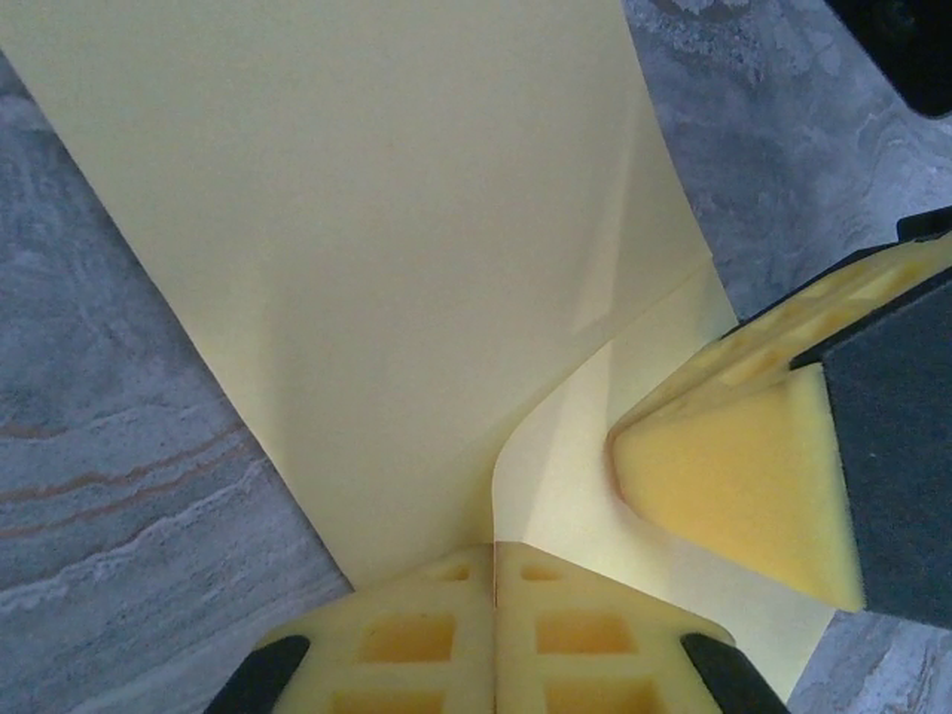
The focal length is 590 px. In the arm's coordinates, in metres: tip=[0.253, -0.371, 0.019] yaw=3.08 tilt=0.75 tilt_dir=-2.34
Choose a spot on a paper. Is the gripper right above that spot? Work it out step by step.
Paper: pixel (557, 505)
Spot straight below the gripper: (481, 573)
Offset right in the image ≈ 0.014 m
Offset up in the image ≈ 0.010 m
Image right, in the arm's axes = (cos(yaw), sin(yaw)) = (cos(3.08), sin(3.08)) = (-0.998, 0.062)
Image up, in the arm's axes = (-sin(yaw), cos(yaw)) = (-0.062, -0.998)
Move = offset right × image right + offset up × image up = 0.014 × (-0.998, 0.062) + 0.010 × (-0.062, -0.998) = (-0.015, -0.009) m
Target = tip + move = (0.253, -0.371) + (-0.015, -0.009) = (0.238, -0.380) m
Length of the move = √((-0.015)² + (-0.009)²) = 0.017 m
Lined up (within 0.02 m)? 0.017 < 0.02, so yes
